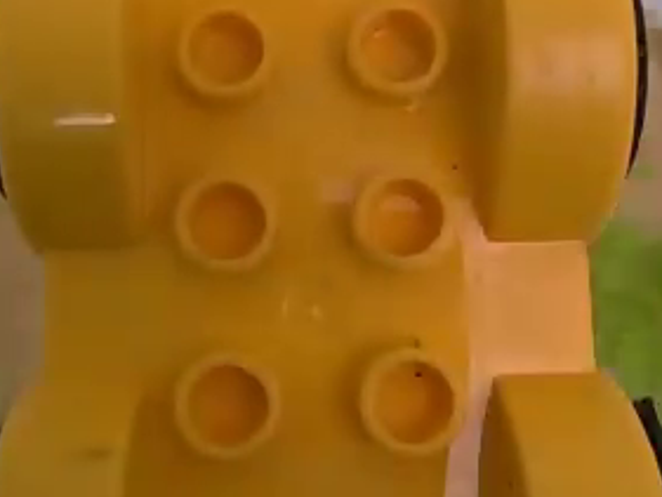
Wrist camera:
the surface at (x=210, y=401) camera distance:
0.080 meters
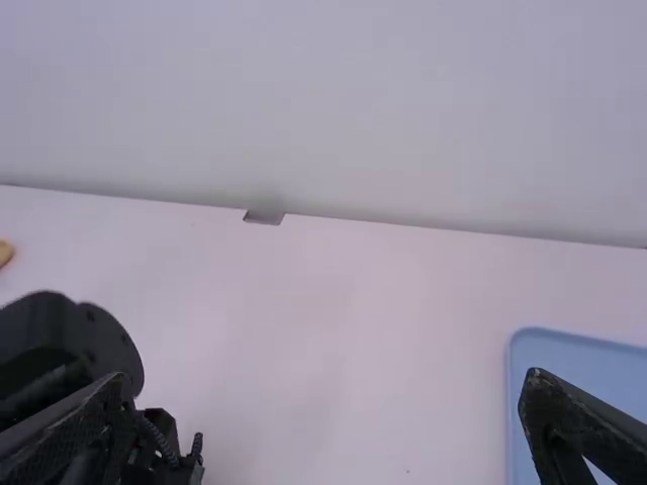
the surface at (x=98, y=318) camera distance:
0.216 meters
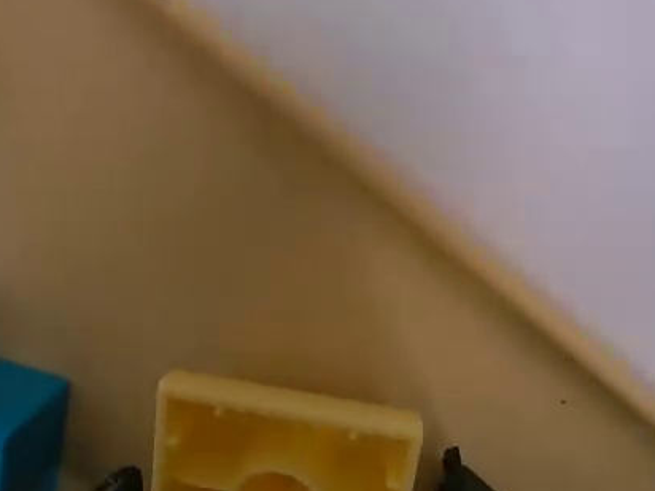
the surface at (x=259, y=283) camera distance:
0.094 meters
